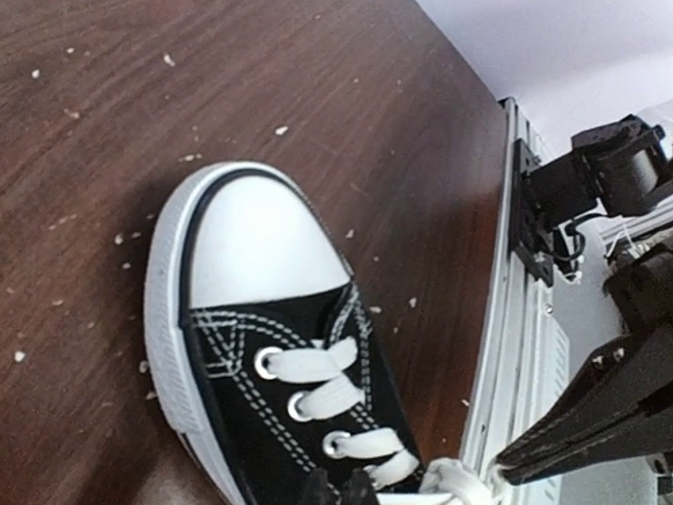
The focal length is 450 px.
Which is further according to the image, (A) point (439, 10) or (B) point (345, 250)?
(A) point (439, 10)

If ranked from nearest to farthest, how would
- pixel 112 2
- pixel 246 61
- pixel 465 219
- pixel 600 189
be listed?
pixel 112 2 < pixel 246 61 < pixel 465 219 < pixel 600 189

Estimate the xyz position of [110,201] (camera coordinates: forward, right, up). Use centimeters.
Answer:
(15.1, -8.2, 1.9)

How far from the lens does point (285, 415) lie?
0.128m

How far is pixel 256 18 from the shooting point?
25.4cm

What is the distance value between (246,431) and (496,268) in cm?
26.8

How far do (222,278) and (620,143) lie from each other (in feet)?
1.204

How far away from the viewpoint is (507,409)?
10.95 inches

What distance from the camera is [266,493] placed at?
0.119 metres

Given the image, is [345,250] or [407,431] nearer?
[407,431]

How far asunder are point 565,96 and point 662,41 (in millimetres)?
166

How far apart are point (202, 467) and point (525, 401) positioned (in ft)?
0.803

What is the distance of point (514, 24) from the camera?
507 mm

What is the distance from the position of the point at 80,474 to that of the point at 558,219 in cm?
43.7

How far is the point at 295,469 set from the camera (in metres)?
0.125

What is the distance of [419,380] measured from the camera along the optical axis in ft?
0.753

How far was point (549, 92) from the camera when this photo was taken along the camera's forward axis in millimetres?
564

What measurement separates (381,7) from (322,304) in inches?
14.07

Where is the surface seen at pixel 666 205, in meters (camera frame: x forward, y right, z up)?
(0.573, 0.509, 0.073)

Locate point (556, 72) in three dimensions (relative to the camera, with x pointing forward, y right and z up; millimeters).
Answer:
(539, 299, 246)

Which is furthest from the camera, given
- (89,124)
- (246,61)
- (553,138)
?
(553,138)

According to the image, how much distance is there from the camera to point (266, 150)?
216 mm

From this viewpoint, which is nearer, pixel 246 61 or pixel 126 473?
pixel 126 473
